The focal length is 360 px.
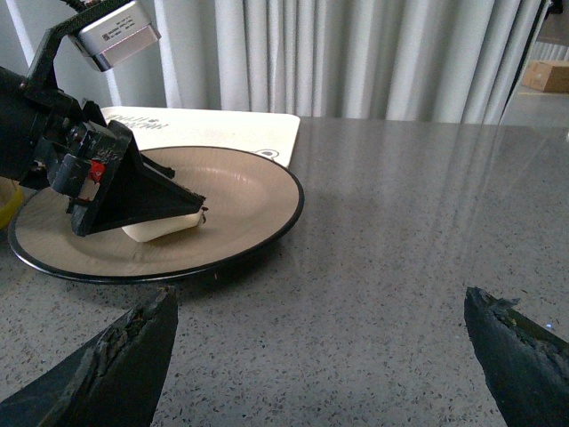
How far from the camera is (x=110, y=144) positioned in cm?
19.5

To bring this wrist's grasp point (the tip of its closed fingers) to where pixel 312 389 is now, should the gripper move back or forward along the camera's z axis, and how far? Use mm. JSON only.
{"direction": "forward", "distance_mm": 96}

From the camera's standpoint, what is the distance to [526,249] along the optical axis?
12.55 inches

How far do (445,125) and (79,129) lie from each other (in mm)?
639

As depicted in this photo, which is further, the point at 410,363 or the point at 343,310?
the point at 343,310

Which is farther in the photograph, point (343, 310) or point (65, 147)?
point (343, 310)

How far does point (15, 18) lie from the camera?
637 mm

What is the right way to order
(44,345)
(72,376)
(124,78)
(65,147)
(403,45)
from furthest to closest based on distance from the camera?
(124,78), (403,45), (44,345), (65,147), (72,376)

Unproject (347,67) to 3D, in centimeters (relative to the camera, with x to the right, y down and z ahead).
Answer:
(11.8, -28.7, 67.0)

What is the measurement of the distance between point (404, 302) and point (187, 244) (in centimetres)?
17.3

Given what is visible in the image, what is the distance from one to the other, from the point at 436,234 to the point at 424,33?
444mm

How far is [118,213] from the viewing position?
0.775 ft

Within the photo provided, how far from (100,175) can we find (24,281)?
0.14m

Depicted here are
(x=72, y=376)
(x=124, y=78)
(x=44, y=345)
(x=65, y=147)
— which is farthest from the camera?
(x=124, y=78)

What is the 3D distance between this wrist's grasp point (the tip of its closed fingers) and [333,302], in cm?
16.3

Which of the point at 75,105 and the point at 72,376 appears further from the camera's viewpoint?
the point at 75,105

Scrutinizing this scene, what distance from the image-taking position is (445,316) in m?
0.25

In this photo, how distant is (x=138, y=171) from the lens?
232 millimetres

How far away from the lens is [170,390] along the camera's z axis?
194 mm

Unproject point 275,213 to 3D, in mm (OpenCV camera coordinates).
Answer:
(-8, -4, 280)

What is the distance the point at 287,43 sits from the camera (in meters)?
0.64

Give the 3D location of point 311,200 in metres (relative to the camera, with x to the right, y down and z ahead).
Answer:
(0.030, -0.019, 0.394)

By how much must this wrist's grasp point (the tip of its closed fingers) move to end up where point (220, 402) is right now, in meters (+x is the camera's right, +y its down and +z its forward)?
(-0.043, 0.077, 0.088)

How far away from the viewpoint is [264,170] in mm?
348

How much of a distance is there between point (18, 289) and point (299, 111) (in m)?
0.56

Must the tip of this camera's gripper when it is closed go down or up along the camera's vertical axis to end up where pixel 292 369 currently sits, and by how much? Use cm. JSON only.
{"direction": "down", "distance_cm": 6.6}

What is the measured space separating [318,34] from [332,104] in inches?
5.31
